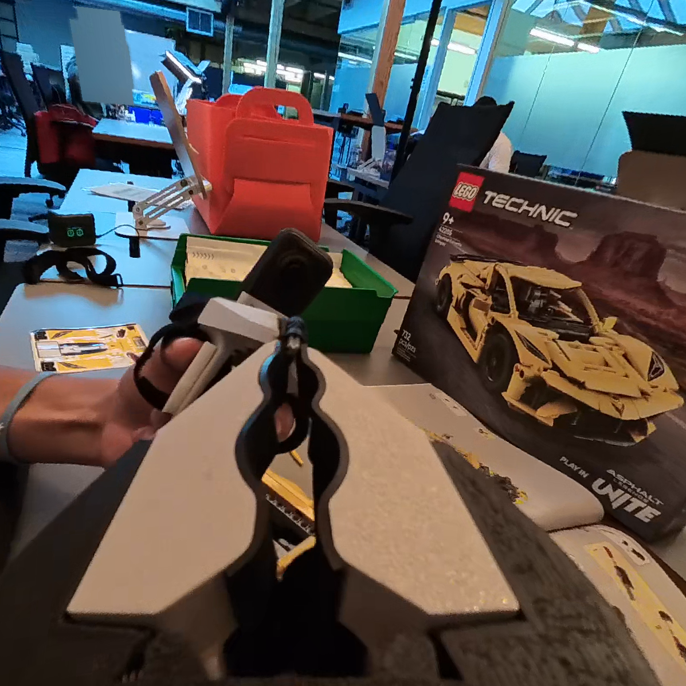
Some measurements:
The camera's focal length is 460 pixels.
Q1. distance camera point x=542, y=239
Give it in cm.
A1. 52.1cm

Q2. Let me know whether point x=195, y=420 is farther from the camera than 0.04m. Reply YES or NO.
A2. YES

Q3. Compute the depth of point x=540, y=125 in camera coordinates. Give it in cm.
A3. 513.7cm

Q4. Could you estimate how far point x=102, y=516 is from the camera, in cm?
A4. 7.1cm

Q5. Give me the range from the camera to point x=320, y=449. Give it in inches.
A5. 4.1in

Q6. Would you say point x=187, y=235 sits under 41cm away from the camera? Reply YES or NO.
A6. NO

